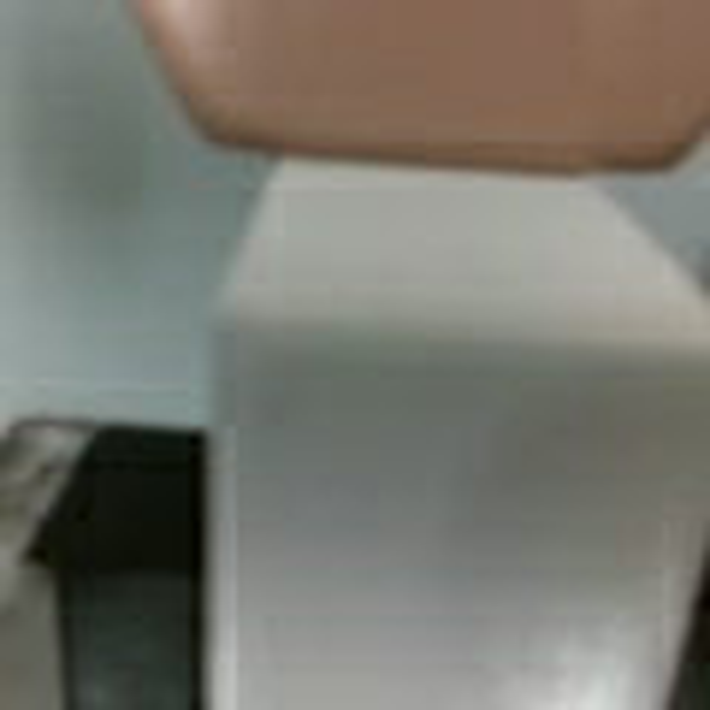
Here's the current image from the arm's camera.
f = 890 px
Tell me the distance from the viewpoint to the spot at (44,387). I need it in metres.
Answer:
Approximately 0.213m
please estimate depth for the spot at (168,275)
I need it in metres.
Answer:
Approximately 0.200m
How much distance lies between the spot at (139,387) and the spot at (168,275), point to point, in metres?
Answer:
Approximately 0.031m
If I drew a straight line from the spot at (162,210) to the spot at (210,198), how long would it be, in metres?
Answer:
Approximately 0.010m
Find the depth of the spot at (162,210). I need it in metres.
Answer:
Approximately 0.192m
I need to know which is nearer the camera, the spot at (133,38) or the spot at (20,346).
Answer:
The spot at (133,38)
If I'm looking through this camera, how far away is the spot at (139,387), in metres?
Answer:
Approximately 0.215m
